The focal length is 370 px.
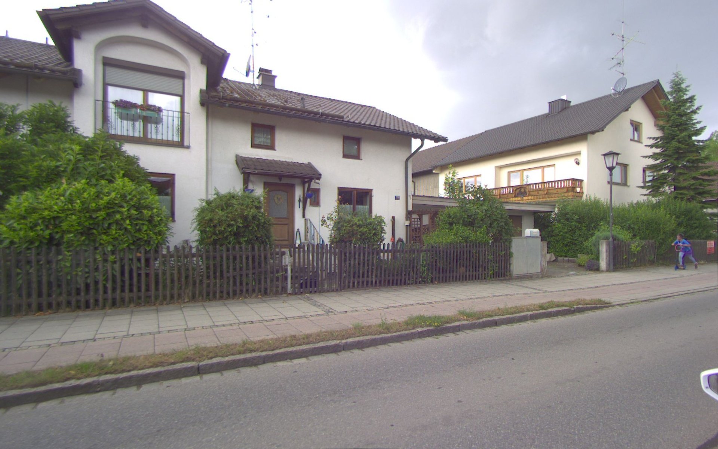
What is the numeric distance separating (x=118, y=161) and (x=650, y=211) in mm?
19103

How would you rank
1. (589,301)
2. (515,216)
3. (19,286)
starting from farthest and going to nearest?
1. (515,216)
2. (589,301)
3. (19,286)

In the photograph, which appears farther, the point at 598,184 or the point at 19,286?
the point at 598,184

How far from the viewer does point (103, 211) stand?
610cm

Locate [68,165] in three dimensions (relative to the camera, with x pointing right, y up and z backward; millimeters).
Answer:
(-5282, 1064, -6642)

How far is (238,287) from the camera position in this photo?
7.20m

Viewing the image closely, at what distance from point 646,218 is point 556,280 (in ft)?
27.6

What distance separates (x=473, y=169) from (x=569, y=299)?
71.0 feet

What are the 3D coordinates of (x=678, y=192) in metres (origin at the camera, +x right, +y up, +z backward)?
(16.71, 1.75, -19.41)

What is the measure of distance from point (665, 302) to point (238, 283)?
8.81 m

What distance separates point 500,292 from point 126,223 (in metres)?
7.52

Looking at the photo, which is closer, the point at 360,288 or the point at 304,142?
the point at 360,288

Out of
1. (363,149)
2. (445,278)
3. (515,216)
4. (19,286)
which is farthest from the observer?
(515,216)

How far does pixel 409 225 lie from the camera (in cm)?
1616

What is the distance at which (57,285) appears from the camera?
5.86 metres

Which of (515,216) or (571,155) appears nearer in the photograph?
(515,216)

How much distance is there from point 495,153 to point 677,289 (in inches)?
708

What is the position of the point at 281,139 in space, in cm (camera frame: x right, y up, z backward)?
(-264, 276, -1205)

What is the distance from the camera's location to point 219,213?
714 cm

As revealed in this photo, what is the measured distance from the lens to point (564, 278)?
10840mm

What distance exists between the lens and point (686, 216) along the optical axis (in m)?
18.4

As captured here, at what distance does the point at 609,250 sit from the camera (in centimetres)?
1396

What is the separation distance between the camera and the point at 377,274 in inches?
348
